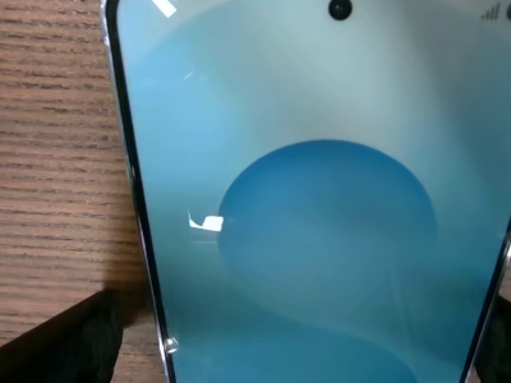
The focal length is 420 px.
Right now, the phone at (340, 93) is 2.2 in from the gripper tips.
